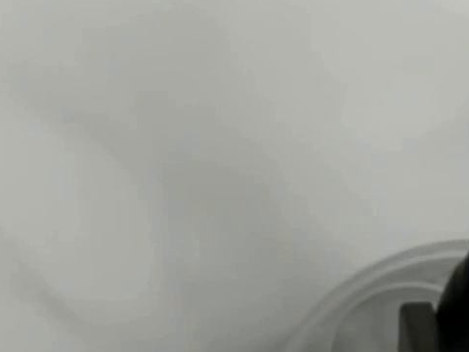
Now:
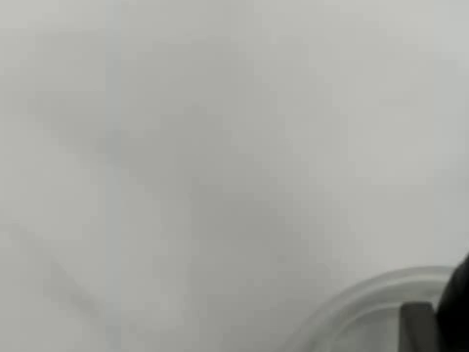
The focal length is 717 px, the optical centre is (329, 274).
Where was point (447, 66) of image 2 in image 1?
[462, 13]
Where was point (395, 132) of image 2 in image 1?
[402, 89]
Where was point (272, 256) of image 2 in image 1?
[261, 228]
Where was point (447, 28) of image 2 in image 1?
out of view
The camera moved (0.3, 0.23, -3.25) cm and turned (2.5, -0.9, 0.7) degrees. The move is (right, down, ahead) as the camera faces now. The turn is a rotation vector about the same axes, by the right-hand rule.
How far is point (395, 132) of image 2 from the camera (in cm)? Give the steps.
Match in image 1: (402, 89)
Lens distortion: small
With the camera's turn undone = (402, 89) rotated by (-2.5, 0.9, -0.7) degrees = (411, 121)
Shift in x = 411 - 395 = 16 px
Pixels from centre = 411 - 329 = 82 px
Depth = (focal length · move right - pixels from centre · move ahead) / shift = (717 · 0.3 - 82 · (-3.25)) / 16 = (215.1 - (-266.5)) / 16 = 481.6 / 16 = 30.1 cm
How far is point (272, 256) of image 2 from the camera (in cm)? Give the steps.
Match in image 1: (261, 228)
Lens distortion: small
With the camera's turn undone = (261, 228) rotated by (-2.5, 0.9, -0.7) degrees = (272, 260)
Shift in y = 260 - 256 = 4 px, too small to triangulate
Depth by eye ≈ 29.1 cm
